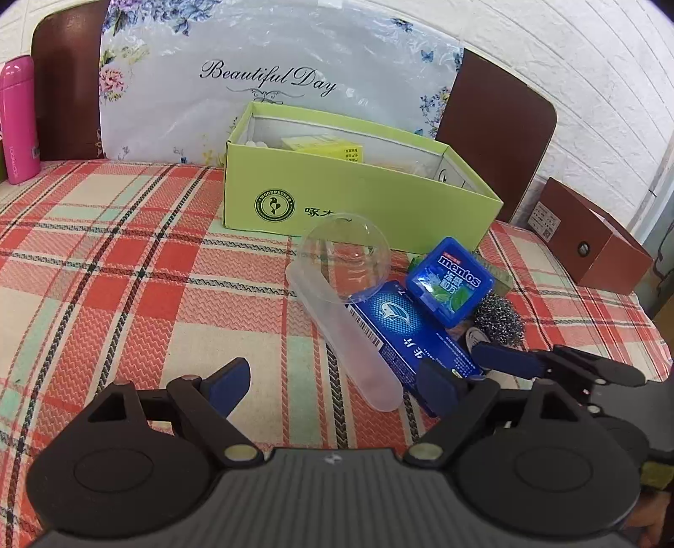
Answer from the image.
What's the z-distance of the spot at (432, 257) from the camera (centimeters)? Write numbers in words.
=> Twenty-three centimetres
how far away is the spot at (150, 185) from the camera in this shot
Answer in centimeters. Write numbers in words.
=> Thirty-one centimetres
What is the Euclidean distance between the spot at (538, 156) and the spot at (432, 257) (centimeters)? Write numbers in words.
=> Thirty-eight centimetres
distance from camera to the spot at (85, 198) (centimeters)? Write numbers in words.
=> Twenty-six centimetres
